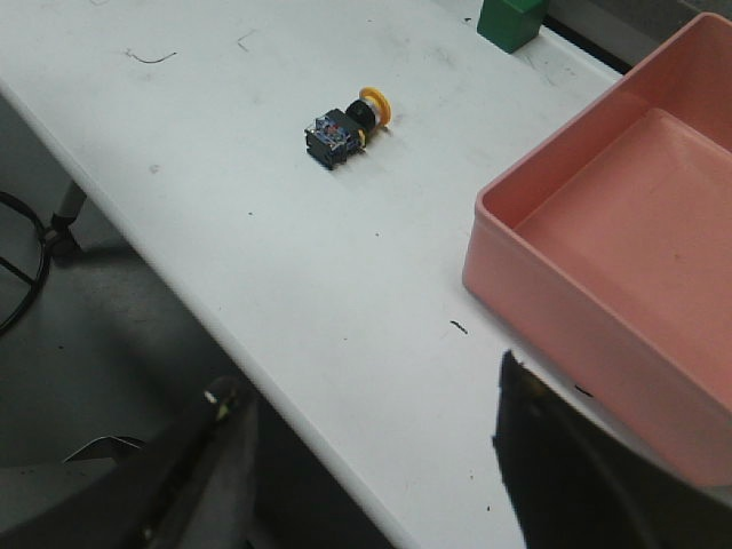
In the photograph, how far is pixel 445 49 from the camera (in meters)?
0.588

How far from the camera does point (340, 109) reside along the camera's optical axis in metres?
0.535

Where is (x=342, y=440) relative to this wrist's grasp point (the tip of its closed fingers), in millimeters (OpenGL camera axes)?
(-16, -88, -259)

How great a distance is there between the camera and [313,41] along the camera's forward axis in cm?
58.1

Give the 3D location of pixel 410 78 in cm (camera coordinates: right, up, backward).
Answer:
(4.7, 18.2, -56.3)

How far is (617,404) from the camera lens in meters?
0.382

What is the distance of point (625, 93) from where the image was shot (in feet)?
1.468

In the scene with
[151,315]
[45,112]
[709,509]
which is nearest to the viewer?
[709,509]

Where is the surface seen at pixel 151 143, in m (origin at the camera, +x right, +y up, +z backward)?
(-0.184, 0.103, -0.495)

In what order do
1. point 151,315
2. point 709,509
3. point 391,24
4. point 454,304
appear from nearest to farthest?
point 709,509
point 454,304
point 391,24
point 151,315

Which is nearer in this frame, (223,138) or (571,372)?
(571,372)

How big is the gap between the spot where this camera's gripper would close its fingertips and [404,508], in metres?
0.272

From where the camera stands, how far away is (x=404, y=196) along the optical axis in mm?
487

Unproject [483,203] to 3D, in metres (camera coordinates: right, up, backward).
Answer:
(0.080, 0.038, -0.372)

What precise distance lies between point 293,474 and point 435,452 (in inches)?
28.25

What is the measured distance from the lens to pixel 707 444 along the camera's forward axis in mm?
333

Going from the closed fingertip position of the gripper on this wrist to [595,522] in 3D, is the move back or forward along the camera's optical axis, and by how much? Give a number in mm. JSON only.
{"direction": "back", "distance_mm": 46}

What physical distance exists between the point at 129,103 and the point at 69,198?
2.518ft

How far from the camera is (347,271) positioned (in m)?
0.444

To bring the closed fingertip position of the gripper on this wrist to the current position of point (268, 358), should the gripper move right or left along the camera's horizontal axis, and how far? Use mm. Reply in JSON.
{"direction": "left", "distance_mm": 70}

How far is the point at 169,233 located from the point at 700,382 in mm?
375

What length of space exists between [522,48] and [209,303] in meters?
0.417

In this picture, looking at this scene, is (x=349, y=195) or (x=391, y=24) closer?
(x=349, y=195)

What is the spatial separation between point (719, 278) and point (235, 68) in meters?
0.468

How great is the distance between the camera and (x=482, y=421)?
390mm

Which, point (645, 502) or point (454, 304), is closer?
point (645, 502)

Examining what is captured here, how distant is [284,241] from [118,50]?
27.4cm
